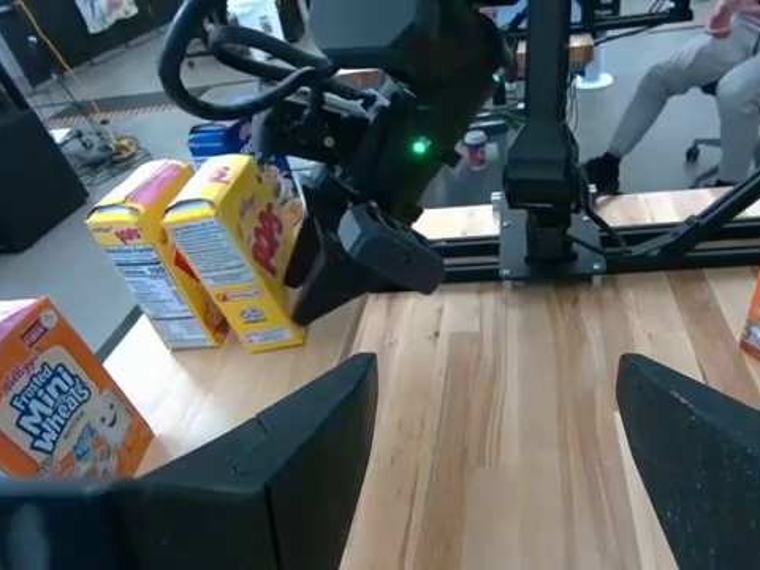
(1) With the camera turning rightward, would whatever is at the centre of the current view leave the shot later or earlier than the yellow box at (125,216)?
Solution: later
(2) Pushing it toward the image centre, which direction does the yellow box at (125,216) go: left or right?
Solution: right
